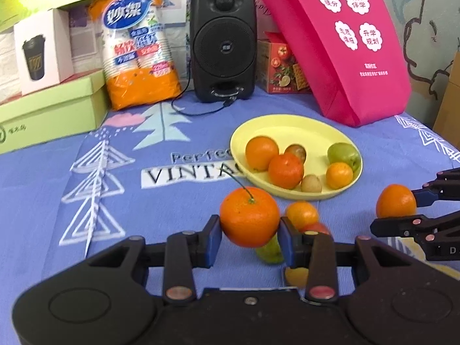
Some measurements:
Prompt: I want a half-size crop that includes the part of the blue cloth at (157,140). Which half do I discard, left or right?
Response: right

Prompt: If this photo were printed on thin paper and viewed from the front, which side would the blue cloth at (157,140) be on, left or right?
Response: left

